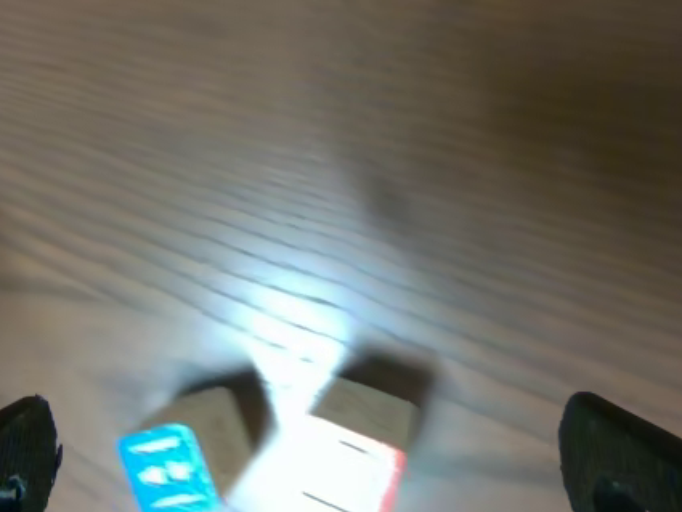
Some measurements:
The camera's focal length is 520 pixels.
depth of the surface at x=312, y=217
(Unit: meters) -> It's roughly 0.174 m from the lens.
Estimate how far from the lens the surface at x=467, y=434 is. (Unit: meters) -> It's 0.173 m away.
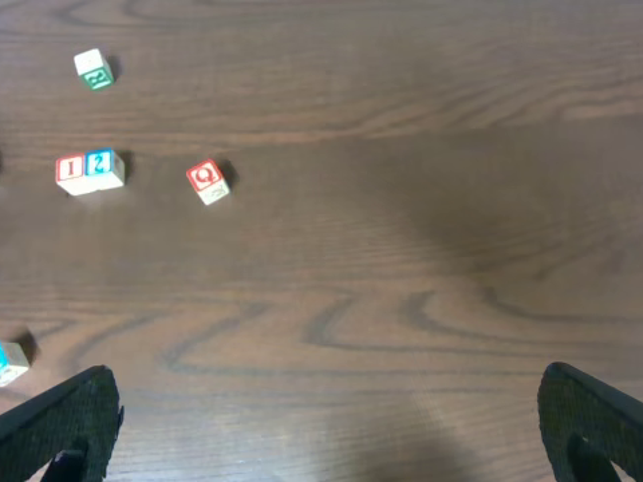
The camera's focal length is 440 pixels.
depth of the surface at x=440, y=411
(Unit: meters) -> It's roughly 0.382 m from the lens.
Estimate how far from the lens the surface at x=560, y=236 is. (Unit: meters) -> It's 0.433 m away.
